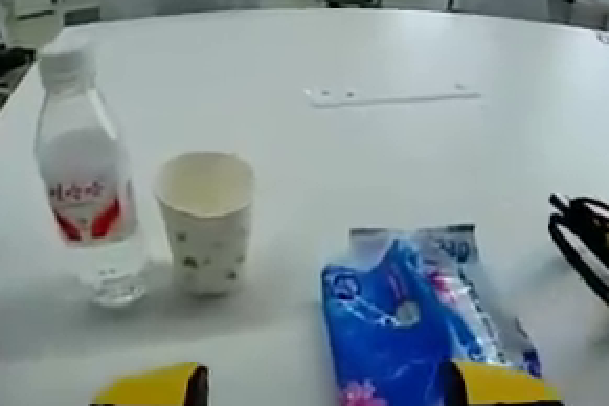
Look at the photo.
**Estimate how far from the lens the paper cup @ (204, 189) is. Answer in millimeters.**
299

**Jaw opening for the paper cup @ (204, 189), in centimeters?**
5.1

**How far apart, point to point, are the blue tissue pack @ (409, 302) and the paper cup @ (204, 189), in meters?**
0.156

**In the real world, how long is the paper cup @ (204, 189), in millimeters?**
95

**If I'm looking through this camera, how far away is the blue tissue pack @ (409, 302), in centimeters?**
25.7

